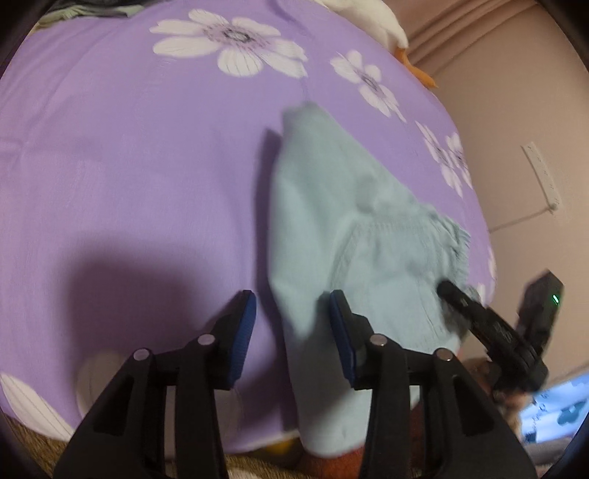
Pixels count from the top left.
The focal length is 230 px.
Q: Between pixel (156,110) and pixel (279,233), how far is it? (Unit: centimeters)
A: 12.6
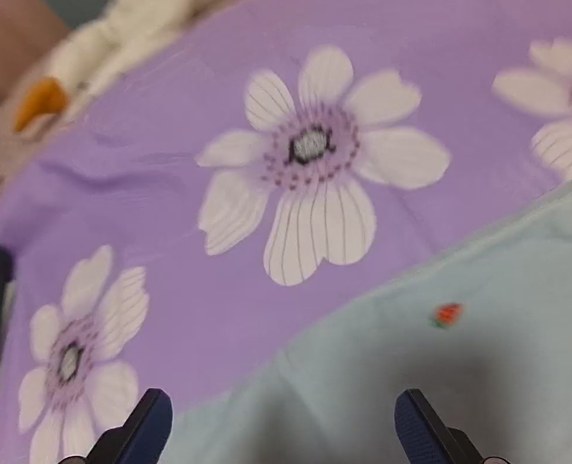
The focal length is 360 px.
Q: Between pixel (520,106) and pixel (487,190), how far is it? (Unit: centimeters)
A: 10.4
